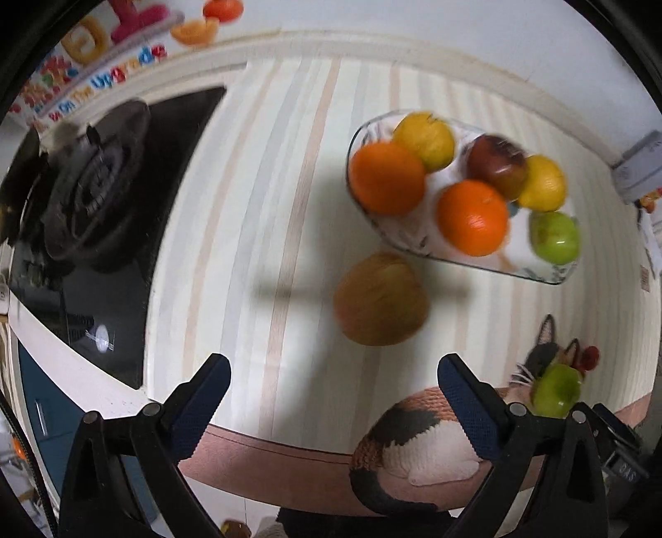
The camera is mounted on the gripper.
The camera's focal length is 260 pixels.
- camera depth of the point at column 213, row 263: 218 millimetres
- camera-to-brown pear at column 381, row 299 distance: 153 millimetres
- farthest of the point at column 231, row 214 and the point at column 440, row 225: the point at column 231, row 214
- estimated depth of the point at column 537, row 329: 200 millimetres
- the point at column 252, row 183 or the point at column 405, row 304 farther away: the point at column 252, row 183
